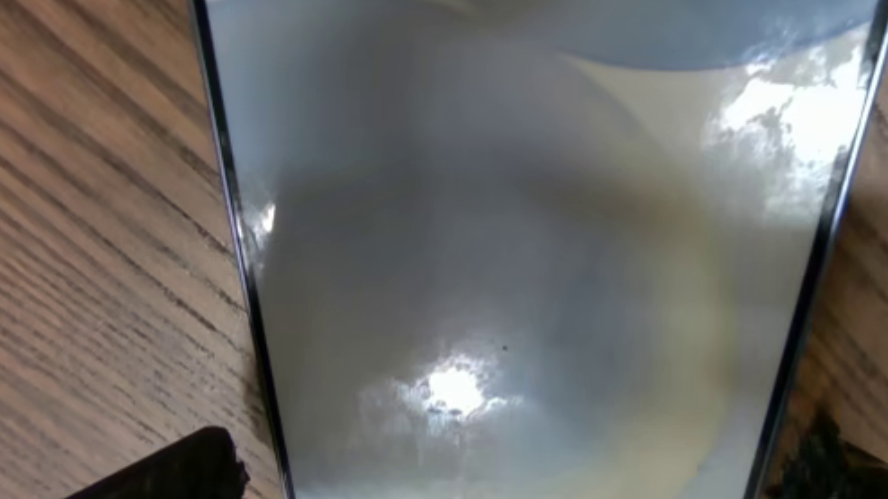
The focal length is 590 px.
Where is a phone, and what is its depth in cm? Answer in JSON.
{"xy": [543, 112], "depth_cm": 6.5}
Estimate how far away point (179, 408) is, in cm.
10.1
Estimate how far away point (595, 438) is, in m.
0.084
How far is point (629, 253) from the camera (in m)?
0.071
